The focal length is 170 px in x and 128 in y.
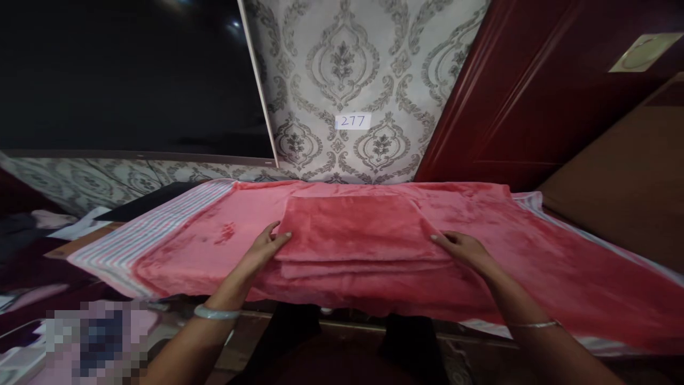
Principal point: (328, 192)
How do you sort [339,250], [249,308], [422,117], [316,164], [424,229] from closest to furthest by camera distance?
[339,250]
[424,229]
[422,117]
[316,164]
[249,308]

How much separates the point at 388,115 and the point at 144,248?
3.027ft

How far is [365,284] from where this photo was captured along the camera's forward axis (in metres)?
0.363

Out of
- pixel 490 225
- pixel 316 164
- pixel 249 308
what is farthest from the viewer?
pixel 249 308

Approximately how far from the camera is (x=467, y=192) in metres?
0.712

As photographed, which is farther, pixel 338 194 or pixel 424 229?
pixel 338 194

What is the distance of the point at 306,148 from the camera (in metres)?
0.722

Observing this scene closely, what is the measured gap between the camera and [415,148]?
26.96 inches

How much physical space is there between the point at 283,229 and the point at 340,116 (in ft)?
1.773

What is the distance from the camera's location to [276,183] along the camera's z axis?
768mm

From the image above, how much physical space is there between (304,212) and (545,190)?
3.213 ft

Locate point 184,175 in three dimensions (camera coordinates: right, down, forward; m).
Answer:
(-0.756, -0.118, 0.897)

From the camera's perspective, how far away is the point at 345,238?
15.50 inches

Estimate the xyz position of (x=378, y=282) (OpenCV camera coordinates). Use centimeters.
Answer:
(10.3, 25.1, 36.6)

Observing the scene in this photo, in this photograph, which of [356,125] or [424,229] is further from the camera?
[356,125]

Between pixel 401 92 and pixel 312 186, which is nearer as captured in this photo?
pixel 401 92

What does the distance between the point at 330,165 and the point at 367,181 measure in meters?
0.209

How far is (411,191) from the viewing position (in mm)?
724

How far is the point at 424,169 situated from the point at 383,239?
0.517 m

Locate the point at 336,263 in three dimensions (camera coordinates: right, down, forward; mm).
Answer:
(14, 200, 371)

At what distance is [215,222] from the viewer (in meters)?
0.542

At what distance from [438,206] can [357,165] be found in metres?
0.379

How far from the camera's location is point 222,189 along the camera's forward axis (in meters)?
0.744
